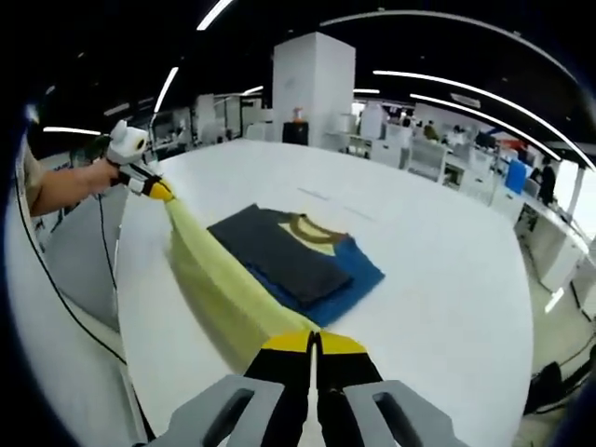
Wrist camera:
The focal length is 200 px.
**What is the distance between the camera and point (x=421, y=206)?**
54.1 cm.

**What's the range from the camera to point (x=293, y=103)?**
262.8 cm.

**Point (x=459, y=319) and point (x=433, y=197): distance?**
53.6 cm.

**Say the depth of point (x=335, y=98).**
259.0 cm.

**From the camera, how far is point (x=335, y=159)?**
97.1 cm.

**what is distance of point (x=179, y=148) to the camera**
423.2 cm.

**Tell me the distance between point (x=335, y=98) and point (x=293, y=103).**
68.6 cm.

